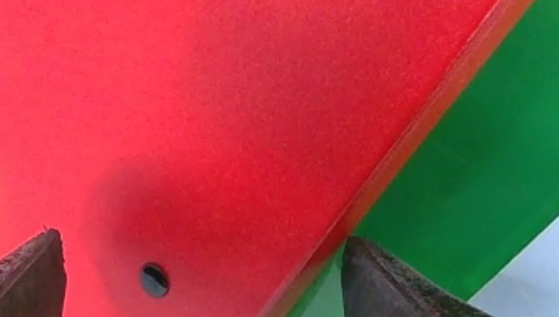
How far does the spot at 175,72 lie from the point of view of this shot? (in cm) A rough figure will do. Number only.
14
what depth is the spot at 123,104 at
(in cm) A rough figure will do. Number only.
14
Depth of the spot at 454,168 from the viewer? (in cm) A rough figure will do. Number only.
14
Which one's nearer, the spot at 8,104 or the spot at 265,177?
spot at 265,177
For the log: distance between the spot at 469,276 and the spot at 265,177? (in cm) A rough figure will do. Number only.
5
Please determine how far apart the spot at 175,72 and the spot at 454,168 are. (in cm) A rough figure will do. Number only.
6
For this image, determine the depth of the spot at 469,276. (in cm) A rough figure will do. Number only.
14
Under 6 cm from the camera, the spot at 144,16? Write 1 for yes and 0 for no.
0
